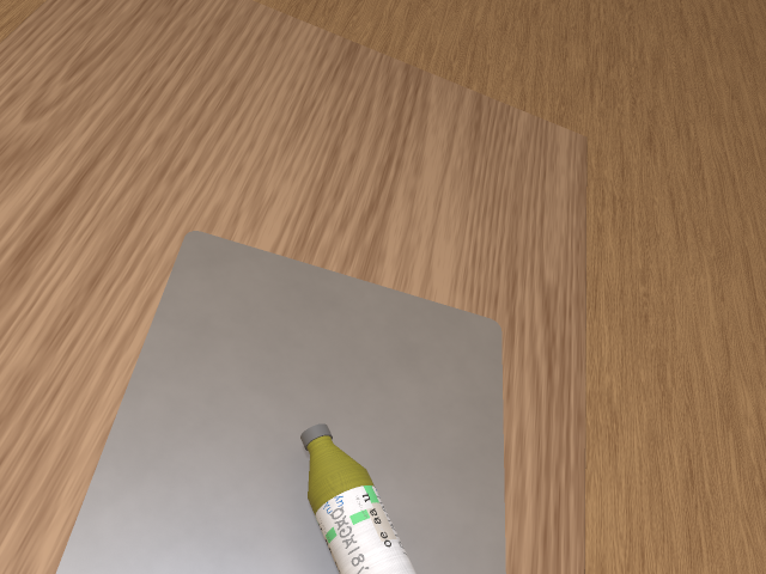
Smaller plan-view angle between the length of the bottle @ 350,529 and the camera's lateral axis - 64 degrees
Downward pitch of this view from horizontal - 44 degrees
